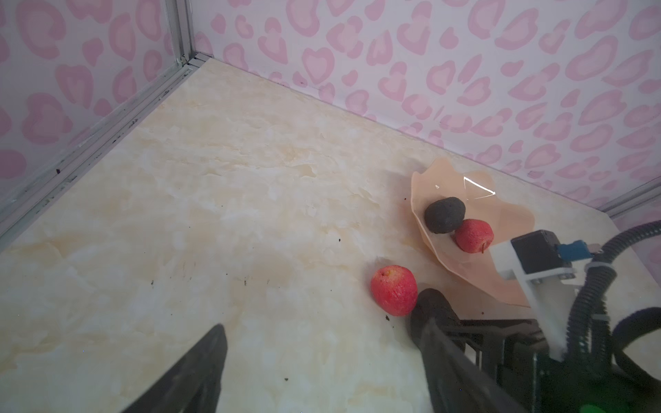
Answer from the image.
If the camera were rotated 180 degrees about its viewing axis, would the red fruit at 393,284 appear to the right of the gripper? No
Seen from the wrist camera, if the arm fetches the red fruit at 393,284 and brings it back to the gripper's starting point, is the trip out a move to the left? No
